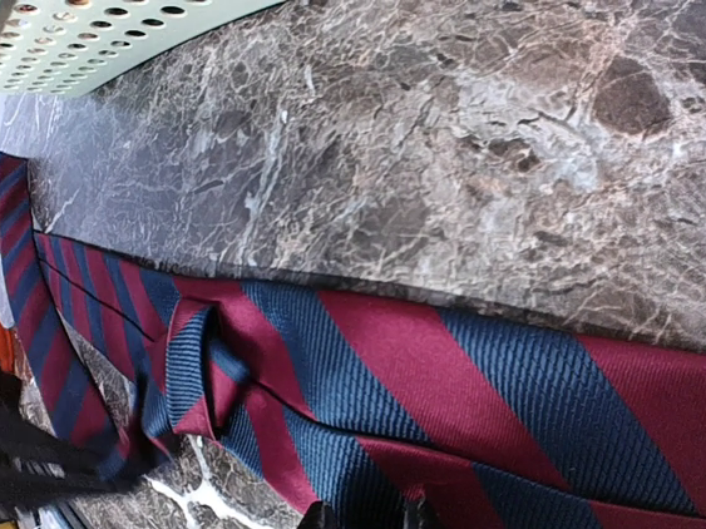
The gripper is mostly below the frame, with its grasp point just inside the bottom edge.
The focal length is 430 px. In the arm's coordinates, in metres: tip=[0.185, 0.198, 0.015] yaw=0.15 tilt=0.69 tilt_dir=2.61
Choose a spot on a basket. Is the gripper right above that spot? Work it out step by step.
Basket: at (42, 47)
Going straight down, the gripper lands at: (377, 514)
Error right in the image: about -0.136 m
Error up in the image: about 0.160 m
Image right, in the arm's axes = (cos(yaw), sin(yaw)) = (cos(0.15), sin(0.15)) = (0.989, 0.149)
Image up, in the arm's axes = (-sin(yaw), cos(yaw)) = (-0.149, 0.989)
Move = error right * image right + error up * image up = -0.136 * (0.989, 0.149) + 0.160 * (-0.149, 0.989) = (-0.158, 0.138) m
Goal = tip + move = (0.185, 0.198) + (-0.158, 0.138) = (0.027, 0.336) m
Length of the move = sqrt((-0.158)^2 + 0.138^2) = 0.210 m
Lined up (within 0.02 m)? 0.210 >= 0.02, so no
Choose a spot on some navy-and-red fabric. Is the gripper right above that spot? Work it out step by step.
Navy-and-red fabric: at (593, 469)
Going straight down, the gripper lands at: (377, 514)
Error right in the image: about 0.048 m
Error up in the image: about 0.020 m
Image right, in the arm's axes = (cos(yaw), sin(yaw)) = (cos(0.15), sin(0.15)) = (0.989, 0.149)
Image up, in the arm's axes = (-sin(yaw), cos(yaw)) = (-0.149, 0.989)
Move = error right * image right + error up * image up = 0.048 * (0.989, 0.149) + 0.020 * (-0.149, 0.989) = (0.044, 0.027) m
Goal = tip + move = (0.185, 0.198) + (0.044, 0.027) = (0.229, 0.225) m
Length of the move = sqrt(0.044^2 + 0.027^2) = 0.052 m
Lined up (within 0.02 m)? 0.052 >= 0.02, so no
